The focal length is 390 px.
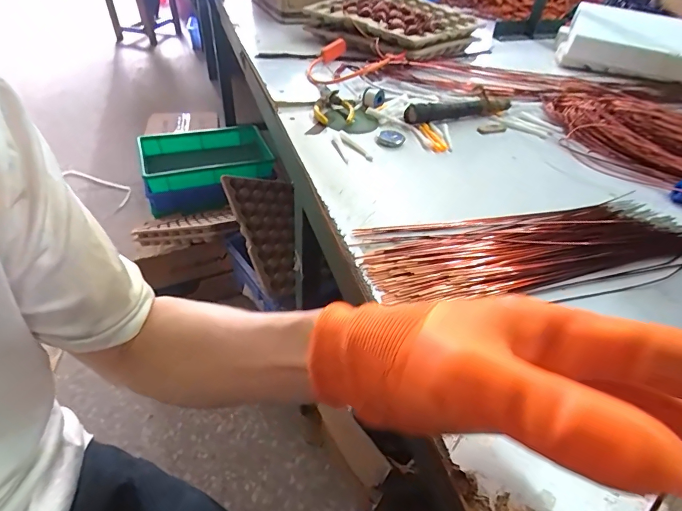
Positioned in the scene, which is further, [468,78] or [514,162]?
[468,78]

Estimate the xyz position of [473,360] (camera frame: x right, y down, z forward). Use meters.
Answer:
(0.052, 0.041, 0.153)

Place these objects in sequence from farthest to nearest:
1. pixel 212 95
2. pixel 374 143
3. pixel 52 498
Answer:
1. pixel 212 95
2. pixel 374 143
3. pixel 52 498

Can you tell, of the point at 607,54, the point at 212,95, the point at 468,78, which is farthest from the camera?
the point at 212,95

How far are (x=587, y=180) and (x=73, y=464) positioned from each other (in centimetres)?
66.8

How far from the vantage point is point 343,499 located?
847 mm

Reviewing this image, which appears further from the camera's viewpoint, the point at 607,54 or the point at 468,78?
the point at 607,54

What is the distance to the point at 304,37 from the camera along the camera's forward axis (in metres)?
0.90

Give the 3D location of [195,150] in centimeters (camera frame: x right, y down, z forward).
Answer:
(-54.4, -39.2, 147.5)

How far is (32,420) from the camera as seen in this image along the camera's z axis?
0.32 meters

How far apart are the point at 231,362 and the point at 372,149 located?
1.208ft

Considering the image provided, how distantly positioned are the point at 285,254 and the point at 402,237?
53.7cm

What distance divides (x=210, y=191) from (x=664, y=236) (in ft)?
3.96

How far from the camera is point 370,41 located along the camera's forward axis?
0.78m

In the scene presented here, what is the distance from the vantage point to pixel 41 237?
0.787 ft

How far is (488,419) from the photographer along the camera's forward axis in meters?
0.14

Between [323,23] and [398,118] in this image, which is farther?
[323,23]

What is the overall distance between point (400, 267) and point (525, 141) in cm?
39.0

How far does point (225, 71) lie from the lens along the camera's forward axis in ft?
5.59

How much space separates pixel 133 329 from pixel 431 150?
0.42 meters

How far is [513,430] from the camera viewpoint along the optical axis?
0.451 feet

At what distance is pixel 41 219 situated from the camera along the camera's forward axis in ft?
0.78

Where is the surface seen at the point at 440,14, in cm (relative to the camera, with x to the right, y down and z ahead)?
(21.5, -51.9, 85.6)
